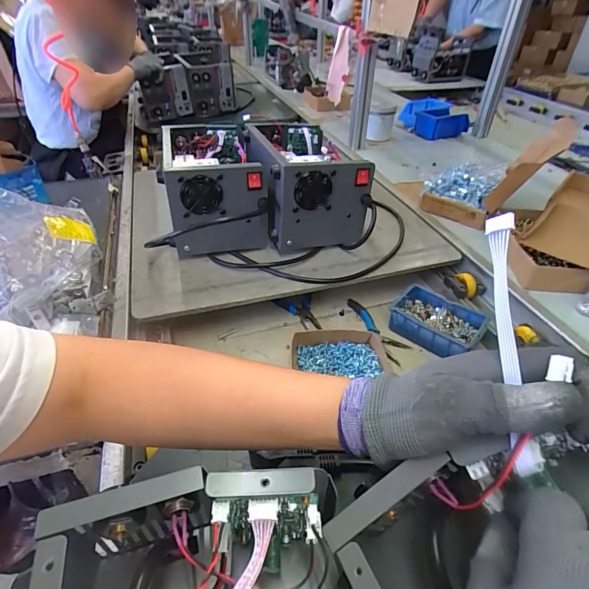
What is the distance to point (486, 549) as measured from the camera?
0.200 meters

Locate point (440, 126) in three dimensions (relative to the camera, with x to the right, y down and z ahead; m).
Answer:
(0.466, -0.537, 1.194)

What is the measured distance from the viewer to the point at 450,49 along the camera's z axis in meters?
2.089

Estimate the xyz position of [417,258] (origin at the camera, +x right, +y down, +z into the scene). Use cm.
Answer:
(23.5, -6.8, 71.7)

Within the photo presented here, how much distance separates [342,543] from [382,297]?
53.6 cm

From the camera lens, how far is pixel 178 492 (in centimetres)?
21.9

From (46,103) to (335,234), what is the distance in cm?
99.4

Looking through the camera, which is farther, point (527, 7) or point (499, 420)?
point (527, 7)

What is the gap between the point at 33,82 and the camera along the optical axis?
106.9cm

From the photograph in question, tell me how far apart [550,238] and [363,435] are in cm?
63.1

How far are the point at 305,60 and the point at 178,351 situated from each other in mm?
1494

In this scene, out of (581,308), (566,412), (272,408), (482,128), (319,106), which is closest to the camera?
(566,412)

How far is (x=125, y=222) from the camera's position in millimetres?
773

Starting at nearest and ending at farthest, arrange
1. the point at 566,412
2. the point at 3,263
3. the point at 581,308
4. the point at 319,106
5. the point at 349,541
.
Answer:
the point at 566,412
the point at 349,541
the point at 3,263
the point at 581,308
the point at 319,106

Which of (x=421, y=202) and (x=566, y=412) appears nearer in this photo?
(x=566, y=412)

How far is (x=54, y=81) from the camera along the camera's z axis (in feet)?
3.311

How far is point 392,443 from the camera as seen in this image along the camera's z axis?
8.80 inches

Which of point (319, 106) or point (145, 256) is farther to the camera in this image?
point (319, 106)

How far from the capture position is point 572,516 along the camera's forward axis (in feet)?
0.567

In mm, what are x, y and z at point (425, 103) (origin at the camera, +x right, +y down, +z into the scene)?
(468, -685, 1343)

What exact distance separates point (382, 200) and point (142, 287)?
1.844ft

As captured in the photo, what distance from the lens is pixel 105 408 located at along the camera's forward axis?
0.269m

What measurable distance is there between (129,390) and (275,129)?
67.7 centimetres
